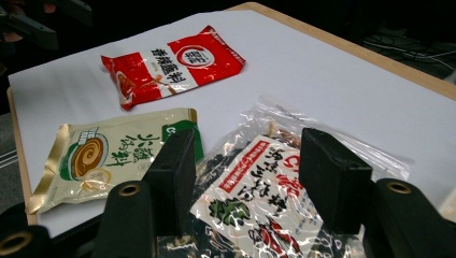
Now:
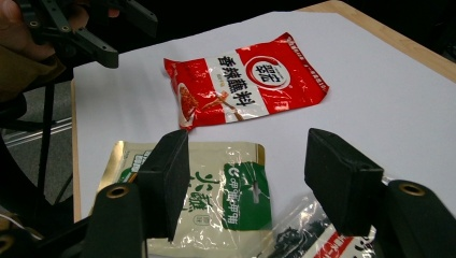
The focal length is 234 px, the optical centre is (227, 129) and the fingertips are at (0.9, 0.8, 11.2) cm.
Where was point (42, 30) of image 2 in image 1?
out of view
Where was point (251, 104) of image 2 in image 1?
[182, 81]
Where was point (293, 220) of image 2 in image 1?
[219, 150]
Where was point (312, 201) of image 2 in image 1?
[234, 136]
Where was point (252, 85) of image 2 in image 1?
[182, 67]
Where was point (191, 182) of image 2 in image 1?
[134, 142]
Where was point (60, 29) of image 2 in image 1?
out of view
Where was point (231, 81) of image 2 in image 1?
[164, 66]
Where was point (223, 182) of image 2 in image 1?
[162, 137]
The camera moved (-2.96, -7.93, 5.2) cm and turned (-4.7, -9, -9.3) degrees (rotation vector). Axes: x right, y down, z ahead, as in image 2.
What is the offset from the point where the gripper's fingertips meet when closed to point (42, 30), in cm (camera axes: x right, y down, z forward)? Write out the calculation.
Match in image 1: out of view, so can't triangulate
Depth ≈ 20.6 cm
Right of the camera = (x - centre x) · depth / focal length = (42 - 227) · 20.6 / 234 = -16.3 cm
Down from the camera = (y - centre y) · depth / focal length = (30 - 129) · 20.6 / 234 = -8.7 cm
From the fingertips = (right, down, depth) - fingertips = (-16.3, -8.7, 20.6) - (0.9, 0.8, 11.2) = (-17.2, -9.5, 9.4) cm
Is that point where the fingertips would close? no
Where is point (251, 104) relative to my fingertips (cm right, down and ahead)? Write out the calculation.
Match in image 1: (182, 81)
Lens distortion: small
With the camera's turn undone = (182, 81) rotated by (4.7, 9, 9.3) degrees = (229, 58)
Shift in y = 58 - 104 = -46 px
Pixels from centre = 58 - 129 = -71 px
Depth = (focal length · move down - pixels from centre · move ahead) / shift = (234 · (-7.93) - (-71) · 5.2) / (-46) = (-1855.62 - (-369.2)) / (-46) = -1486.42 / (-46) = 32.3 cm
Right of the camera = (x - centre x) · depth / focal length = (251 - 227) · 32.3 / 234 = 3.3 cm
Down from the camera = (y - centre y) · depth / focal length = (104 - 129) · 32.3 / 234 = -3.5 cm
From the fingertips = (right, down, depth) - fingertips = (3.3, -3.5, 32.3) - (0.9, 0.8, 11.2) = (2.4, -4.3, 21.1) cm
Is that point where the fingertips would close? no
